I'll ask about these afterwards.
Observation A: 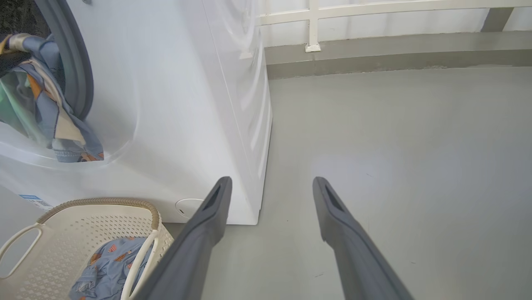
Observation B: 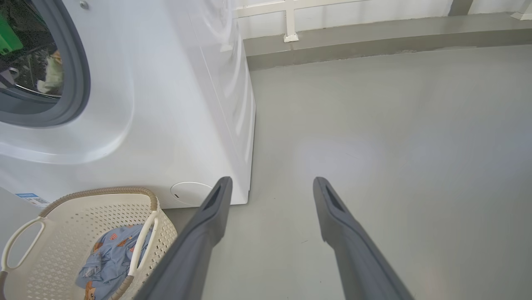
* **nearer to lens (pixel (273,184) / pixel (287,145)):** Pixel (273,184)
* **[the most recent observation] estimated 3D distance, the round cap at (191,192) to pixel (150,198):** 3 inches
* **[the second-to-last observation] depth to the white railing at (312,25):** 33 inches
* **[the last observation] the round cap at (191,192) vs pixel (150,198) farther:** The round cap at (191,192)
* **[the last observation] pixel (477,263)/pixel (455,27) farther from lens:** Pixel (455,27)
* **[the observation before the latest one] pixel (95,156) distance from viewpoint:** 12 inches
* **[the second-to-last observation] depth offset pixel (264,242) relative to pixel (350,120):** -10 inches
